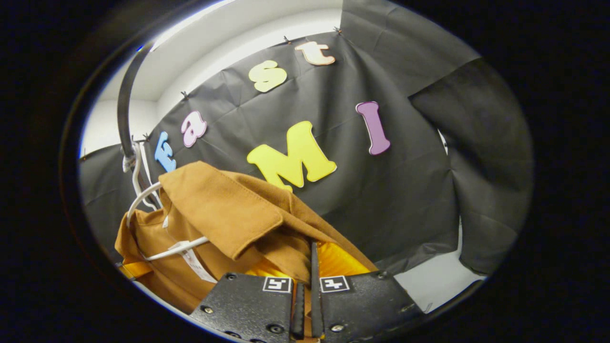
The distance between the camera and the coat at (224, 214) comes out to 3.8in.
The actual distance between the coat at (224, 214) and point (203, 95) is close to 39.4in.
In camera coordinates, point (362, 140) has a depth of 27.0in.
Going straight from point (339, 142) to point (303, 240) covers 25.1in.
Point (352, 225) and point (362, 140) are 19.5in apart.
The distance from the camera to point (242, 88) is 26.6in.
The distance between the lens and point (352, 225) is 29.1in.
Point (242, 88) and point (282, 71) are 9.9in apart.
